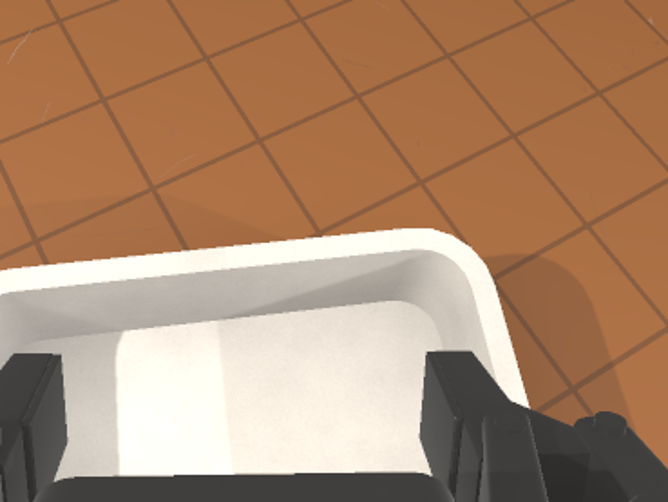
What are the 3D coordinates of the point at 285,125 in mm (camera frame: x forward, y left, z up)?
(312, 20, 50)

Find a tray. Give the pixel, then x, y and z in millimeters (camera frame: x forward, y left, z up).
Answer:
(234, 352), at (268, 34, -34)

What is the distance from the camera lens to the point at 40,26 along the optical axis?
320mm

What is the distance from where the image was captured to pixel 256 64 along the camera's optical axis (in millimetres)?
323

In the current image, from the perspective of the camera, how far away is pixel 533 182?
1.028 feet

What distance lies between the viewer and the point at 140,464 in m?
0.250

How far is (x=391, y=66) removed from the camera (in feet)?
1.083

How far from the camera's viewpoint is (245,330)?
0.272 m

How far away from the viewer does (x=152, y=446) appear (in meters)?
0.253

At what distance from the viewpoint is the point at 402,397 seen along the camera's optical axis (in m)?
0.269
